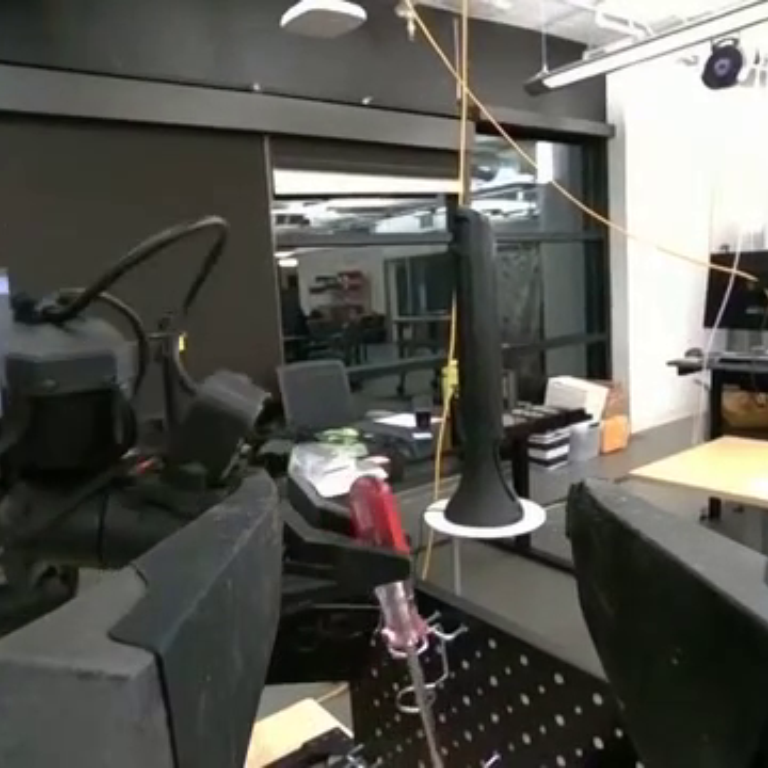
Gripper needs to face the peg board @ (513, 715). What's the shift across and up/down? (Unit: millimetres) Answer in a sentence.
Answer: To face the peg board @ (513, 715) head-on, the hand should translate 78 millimeters right and 271 millimeters down.
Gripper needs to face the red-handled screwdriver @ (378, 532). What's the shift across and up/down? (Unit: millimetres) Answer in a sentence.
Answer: To face the red-handled screwdriver @ (378, 532) head-on, the hand should translate 3 millimeters left and 149 millimeters down.
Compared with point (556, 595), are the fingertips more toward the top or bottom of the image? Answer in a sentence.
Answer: The fingertips are nearer the top of the image than point (556, 595).
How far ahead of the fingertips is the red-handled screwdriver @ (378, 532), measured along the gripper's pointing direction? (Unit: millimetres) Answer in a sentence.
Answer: Looking down the gripper's axis, the fingertips are behind the red-handled screwdriver @ (378, 532) by 227 millimeters.
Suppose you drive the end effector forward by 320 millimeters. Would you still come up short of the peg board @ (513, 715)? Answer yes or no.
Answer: no
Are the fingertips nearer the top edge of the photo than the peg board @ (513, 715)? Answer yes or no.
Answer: Yes.
